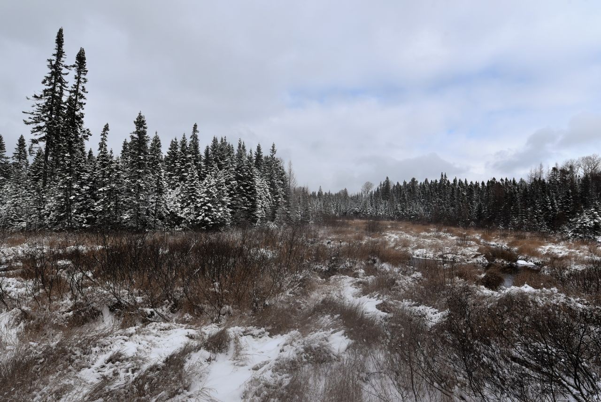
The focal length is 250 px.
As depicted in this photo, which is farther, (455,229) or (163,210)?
(455,229)

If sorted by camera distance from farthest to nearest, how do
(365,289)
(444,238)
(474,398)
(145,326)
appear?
(444,238) > (365,289) > (145,326) > (474,398)

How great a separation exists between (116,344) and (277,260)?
5658mm

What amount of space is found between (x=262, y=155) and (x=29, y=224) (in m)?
35.3

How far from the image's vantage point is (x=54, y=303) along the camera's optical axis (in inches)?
210

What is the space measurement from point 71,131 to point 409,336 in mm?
33798

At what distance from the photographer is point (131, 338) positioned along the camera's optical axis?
14.4 ft

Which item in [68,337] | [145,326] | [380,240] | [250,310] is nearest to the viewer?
[68,337]

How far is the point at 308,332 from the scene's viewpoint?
5.18m

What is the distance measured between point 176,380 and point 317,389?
6.75ft

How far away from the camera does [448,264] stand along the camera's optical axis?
42.7ft

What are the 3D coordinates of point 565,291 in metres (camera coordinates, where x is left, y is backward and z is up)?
(-7.68, -7.14, -2.63)

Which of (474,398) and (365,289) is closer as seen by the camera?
(474,398)

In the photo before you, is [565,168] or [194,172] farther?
[565,168]

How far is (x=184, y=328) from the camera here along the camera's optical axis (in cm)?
508

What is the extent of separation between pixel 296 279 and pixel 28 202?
102 ft

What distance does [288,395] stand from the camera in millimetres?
3357

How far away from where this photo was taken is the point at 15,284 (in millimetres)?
5973

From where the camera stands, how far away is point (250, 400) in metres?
3.35

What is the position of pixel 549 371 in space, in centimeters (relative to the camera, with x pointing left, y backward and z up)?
(-318, -314, -217)

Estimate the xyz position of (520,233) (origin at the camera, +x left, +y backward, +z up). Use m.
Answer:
(-24.90, -27.77, -3.71)

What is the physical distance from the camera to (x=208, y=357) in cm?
427

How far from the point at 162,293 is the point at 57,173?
1061 inches
